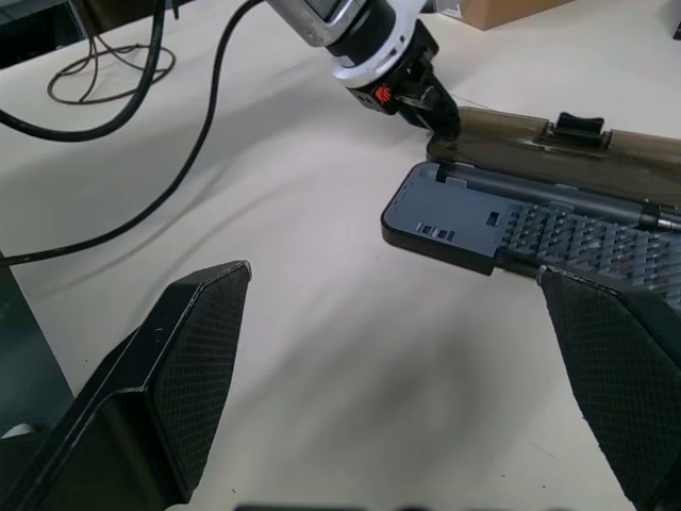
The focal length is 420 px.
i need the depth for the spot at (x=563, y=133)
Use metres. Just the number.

0.332

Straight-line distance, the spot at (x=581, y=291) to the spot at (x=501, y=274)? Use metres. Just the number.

0.185

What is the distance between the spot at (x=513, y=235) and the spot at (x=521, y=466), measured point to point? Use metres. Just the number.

0.140

